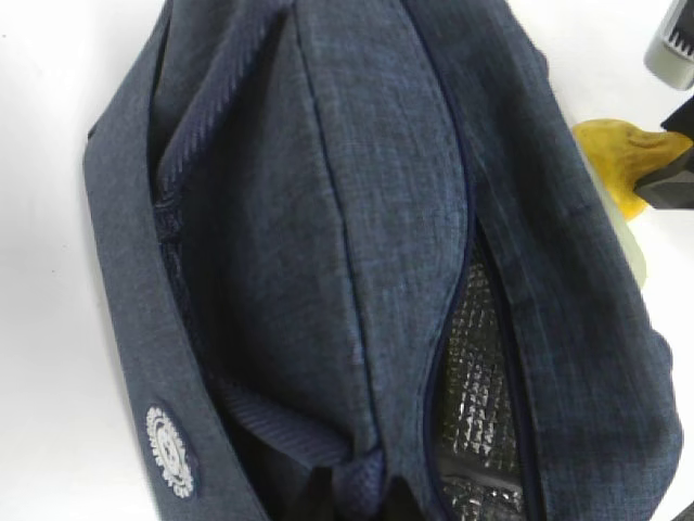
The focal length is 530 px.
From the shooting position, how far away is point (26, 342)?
27.3 cm

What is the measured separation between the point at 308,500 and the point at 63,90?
0.905 feet

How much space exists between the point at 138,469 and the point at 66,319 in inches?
3.37

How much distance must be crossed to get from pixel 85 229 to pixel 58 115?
0.216 feet

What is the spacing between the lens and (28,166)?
288 mm

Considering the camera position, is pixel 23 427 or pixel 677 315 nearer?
pixel 23 427

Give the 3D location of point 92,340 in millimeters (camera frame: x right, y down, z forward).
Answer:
(-133, 51, 281)

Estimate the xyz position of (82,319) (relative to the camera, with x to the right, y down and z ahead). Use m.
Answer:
(-0.138, 0.040, 0.281)

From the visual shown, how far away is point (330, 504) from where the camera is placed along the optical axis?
0.122m

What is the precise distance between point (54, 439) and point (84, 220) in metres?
0.112

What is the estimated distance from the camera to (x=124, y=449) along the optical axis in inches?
10.89

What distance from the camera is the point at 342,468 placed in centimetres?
11.8

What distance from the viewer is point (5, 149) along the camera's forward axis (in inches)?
11.28

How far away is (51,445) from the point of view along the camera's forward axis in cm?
26.9

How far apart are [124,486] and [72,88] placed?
21.6cm

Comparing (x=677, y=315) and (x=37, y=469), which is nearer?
(x=37, y=469)

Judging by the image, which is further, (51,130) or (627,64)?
(627,64)

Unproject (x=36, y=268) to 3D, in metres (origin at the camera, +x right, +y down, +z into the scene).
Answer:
(-0.162, 0.013, 0.280)

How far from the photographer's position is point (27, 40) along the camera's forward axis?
30.0cm

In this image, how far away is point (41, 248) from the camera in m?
0.282

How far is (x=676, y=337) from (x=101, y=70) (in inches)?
16.35
